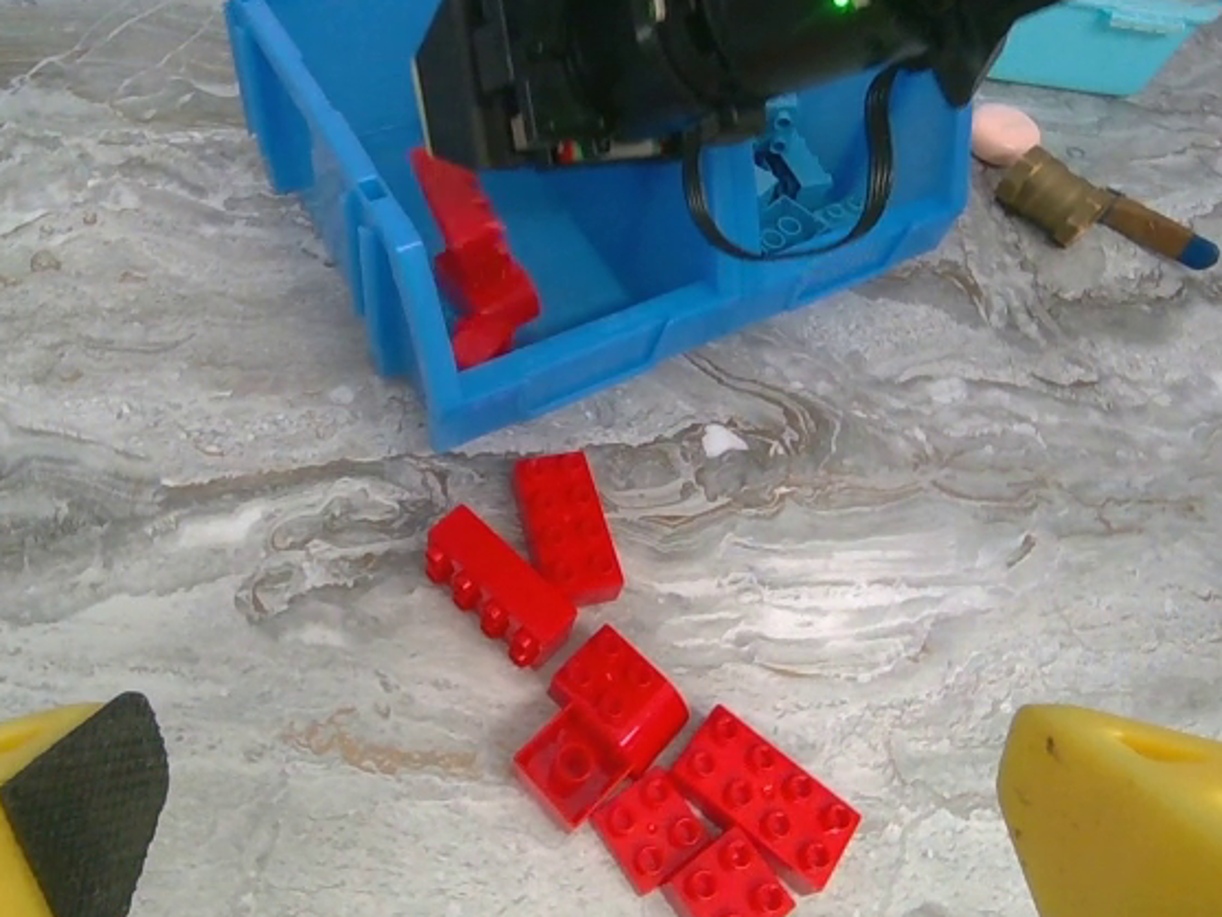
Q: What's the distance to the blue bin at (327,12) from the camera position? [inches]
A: It's 16.7 inches away.
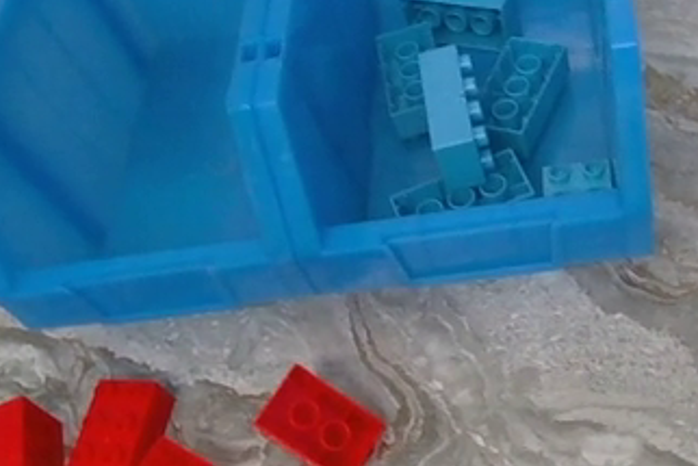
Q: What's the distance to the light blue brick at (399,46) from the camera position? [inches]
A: It's 18.3 inches away.
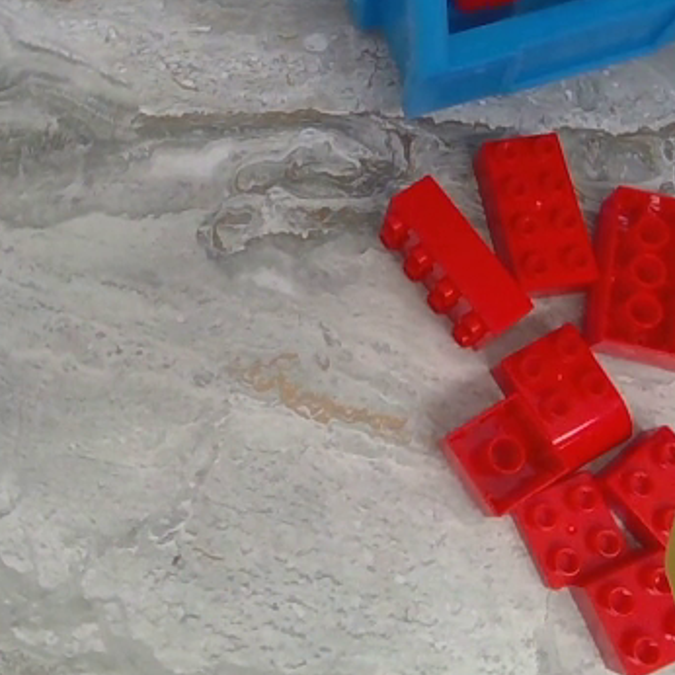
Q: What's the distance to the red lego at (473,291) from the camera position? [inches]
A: It's 11.0 inches away.
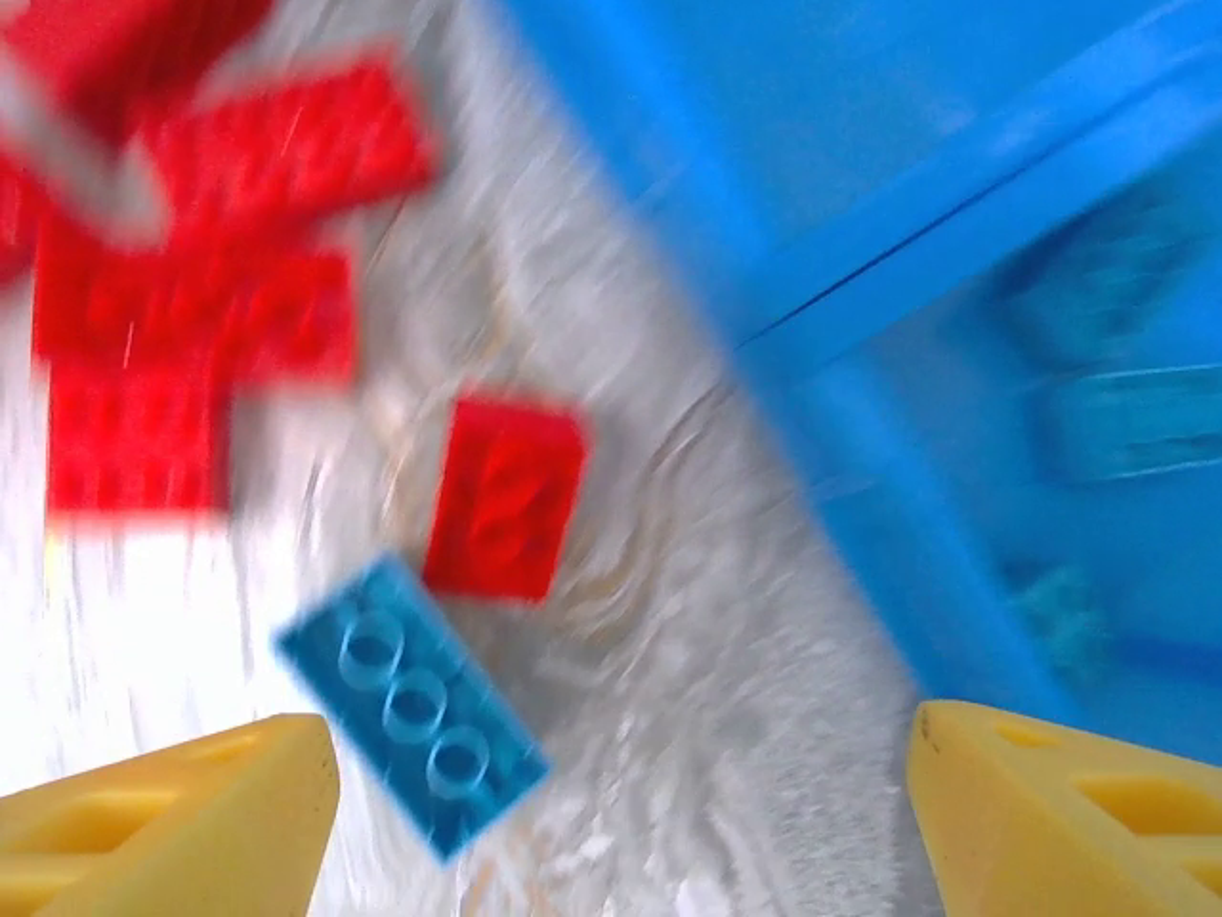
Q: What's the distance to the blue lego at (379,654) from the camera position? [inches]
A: It's 6.5 inches away.
